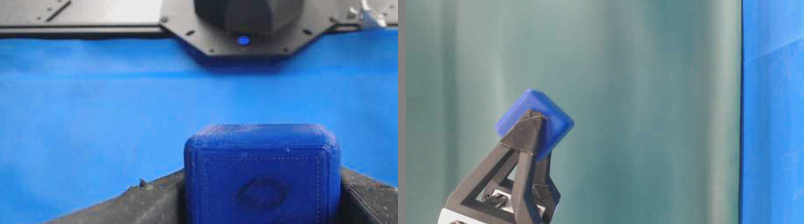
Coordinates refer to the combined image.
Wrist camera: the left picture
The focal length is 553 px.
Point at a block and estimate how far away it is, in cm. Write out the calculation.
Pixel: (262, 208)
Endpoints: (185, 208), (338, 207)
Span in the image = √((338 − 185)² + (208 − 207)²) = 153 px
Real span ≈ 3.6 cm
Distance from the camera = focal length × real span ÷ span in the image = 553 × 3.6 ÷ 153 = 13.0 cm
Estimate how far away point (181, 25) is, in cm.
60.3
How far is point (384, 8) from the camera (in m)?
0.667
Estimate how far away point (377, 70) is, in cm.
59.5
